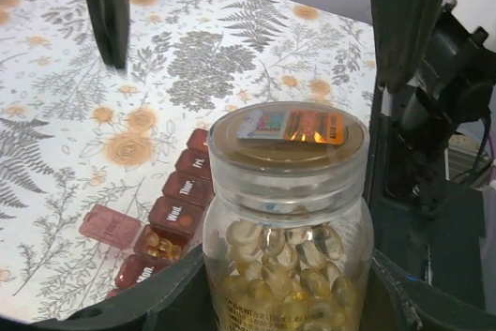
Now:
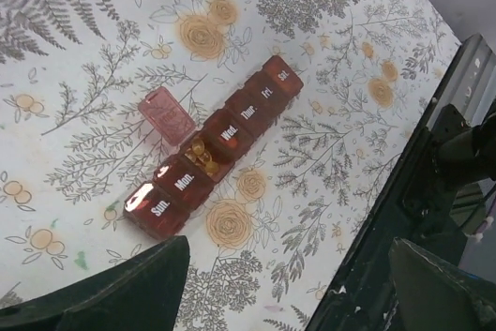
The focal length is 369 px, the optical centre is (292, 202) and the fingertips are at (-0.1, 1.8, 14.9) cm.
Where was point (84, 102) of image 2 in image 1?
[43, 251]
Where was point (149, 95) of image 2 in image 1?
[86, 218]
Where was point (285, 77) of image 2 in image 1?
[211, 142]
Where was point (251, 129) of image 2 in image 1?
[197, 201]
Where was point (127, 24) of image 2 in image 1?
[62, 172]
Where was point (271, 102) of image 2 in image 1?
[207, 169]
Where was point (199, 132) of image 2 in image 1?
[148, 226]
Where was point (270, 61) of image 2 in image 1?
[193, 136]
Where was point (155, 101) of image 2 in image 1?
[94, 220]
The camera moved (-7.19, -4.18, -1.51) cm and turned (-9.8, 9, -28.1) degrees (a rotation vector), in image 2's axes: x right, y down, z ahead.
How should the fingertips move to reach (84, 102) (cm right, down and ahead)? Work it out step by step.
In image 1: (43, 251)
Lens distortion: small
Without the rotation = (43, 251) rotated by (9.8, -9, 28.1) degrees = (-33, 35)
Shift in x = -33 - 84 = -117 px
Pixels from centre = -33 - 292 = -325 px
Depth = (focal length · move right - pixels from centre · move ahead) / shift = (369 · (-7.19) - (-325) · (-1.51)) / (-117) = (-2653.11 - 490.75) / (-117) = -3143.86 / (-117) = 26.9 cm
Right of the camera ≈ -15.4 cm
Down from the camera ≈ -7.3 cm
From the fingertips = (right, down, depth) - fingertips = (-15.4, -7.3, 26.9) - (-0.1, 1.8, 14.9) = (-15.3, -9.1, 12.0) cm
Is that point where the fingertips would close? no
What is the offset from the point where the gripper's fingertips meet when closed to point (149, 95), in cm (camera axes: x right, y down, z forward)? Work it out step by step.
In image 1: (86, 218)
Lens distortion: small
Without the rotation = (86, 218) rotated by (9.8, -9, 28.1) degrees = (32, 26)
Shift in x = 32 - 149 = -117 px
Pixels from centre = 32 - 292 = -260 px
Depth = (focal length · move right - pixels from centre · move ahead) / shift = (369 · (-7.19) - (-260) · (-1.51)) / (-117) = (-2653.11 - 392.6) / (-117) = -3045.71 / (-117) = 26.0 cm
Right of the camera = (x - centre x) · depth / focal length = (149 - 292) · 26.0 / 369 = -10.1 cm
Down from the camera = (y - centre y) · depth / focal length = (95 - 202) · 26.0 / 369 = -7.5 cm
From the fingertips = (right, down, depth) - fingertips = (-10.1, -7.5, 26.0) - (-0.1, 1.8, 14.9) = (-10.0, -9.3, 11.1) cm
Is that point where the fingertips would close? no
